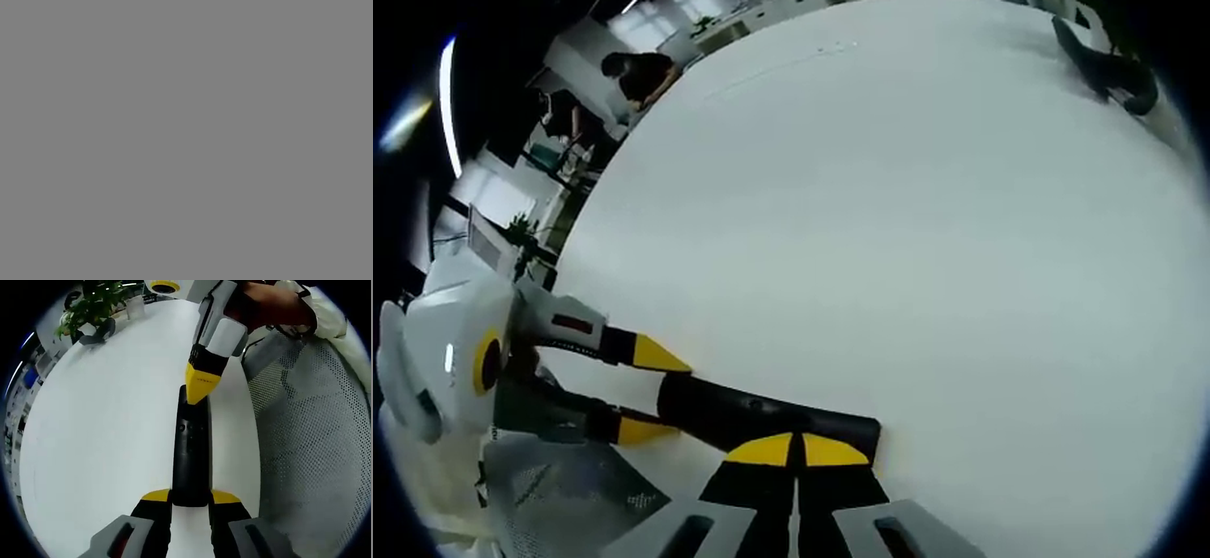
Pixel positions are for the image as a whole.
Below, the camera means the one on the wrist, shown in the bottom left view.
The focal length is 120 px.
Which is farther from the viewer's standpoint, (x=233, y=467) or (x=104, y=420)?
(x=104, y=420)

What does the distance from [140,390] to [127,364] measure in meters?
0.093

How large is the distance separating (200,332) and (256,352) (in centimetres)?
14.0

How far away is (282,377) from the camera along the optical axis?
0.148 m

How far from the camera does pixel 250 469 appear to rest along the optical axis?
0.435ft

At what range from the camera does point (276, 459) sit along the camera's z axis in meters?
0.152

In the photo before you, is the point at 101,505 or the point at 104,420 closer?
the point at 101,505

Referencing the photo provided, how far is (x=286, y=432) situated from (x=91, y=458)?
29.5cm

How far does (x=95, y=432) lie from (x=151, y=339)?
0.261 m

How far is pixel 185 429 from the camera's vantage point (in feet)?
0.467

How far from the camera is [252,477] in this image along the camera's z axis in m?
0.129

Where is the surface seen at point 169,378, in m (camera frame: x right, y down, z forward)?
(-0.036, -0.082, 0.188)

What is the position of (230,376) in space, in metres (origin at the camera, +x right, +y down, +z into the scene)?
(0.065, -0.088, 0.188)

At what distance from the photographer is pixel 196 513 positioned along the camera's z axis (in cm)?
11.6

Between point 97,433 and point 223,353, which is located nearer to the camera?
point 223,353

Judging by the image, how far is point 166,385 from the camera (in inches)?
7.18

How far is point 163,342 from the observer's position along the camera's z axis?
238 mm
